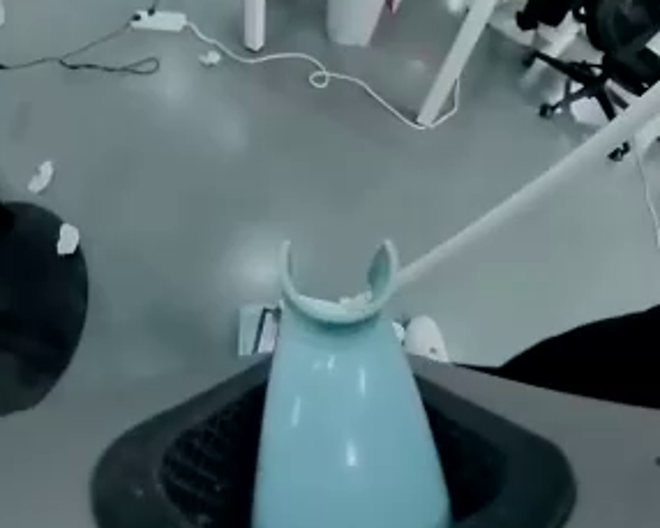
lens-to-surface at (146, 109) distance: 37.5 inches
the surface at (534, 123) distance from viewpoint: 48.4 inches
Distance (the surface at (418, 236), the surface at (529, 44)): 57.3 inches
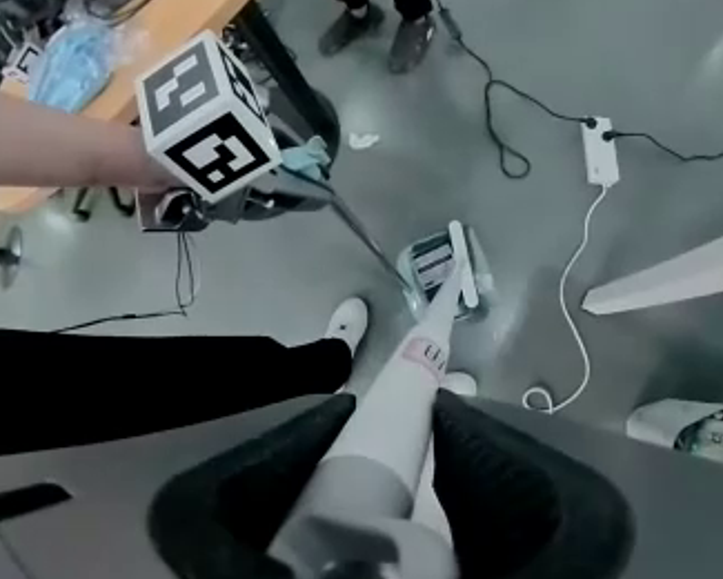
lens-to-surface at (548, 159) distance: 34.3 inches
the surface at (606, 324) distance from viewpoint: 31.0 inches
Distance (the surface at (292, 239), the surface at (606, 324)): 38.2 inches
